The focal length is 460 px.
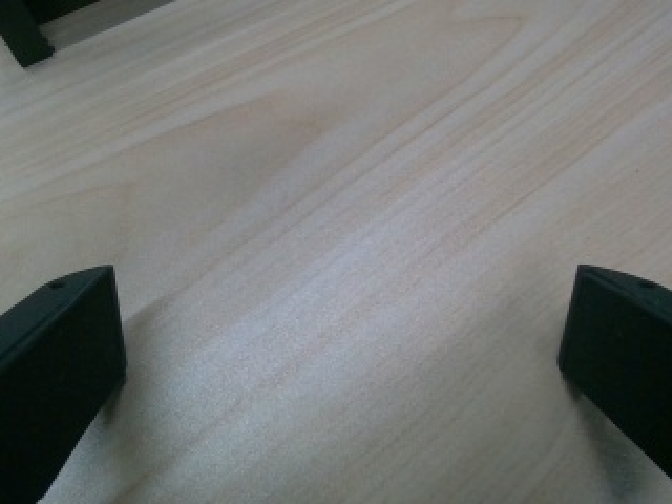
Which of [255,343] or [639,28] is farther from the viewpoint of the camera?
[639,28]

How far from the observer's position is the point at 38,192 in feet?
0.516

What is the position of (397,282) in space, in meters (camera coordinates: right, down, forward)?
(0.019, 0.010, 0.147)

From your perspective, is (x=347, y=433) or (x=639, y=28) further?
(x=639, y=28)

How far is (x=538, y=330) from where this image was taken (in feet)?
0.465

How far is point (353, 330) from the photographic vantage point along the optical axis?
5.45 inches

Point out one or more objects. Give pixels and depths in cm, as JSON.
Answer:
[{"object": "rack", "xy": [17, 32], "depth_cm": 18.0}]

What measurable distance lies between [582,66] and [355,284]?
0.475 ft

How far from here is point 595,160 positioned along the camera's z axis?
0.578 ft

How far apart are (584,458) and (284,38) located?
0.193 metres

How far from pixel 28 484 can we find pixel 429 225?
5.10 inches

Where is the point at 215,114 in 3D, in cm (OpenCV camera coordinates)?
(-4.9, -5.5, 18.0)

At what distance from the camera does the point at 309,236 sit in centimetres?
15.4

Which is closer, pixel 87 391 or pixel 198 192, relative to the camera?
pixel 87 391

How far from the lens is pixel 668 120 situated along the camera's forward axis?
18.9cm

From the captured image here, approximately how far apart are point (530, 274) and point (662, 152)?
0.080m

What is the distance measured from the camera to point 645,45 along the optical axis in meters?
0.211

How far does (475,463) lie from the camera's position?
12.2 centimetres
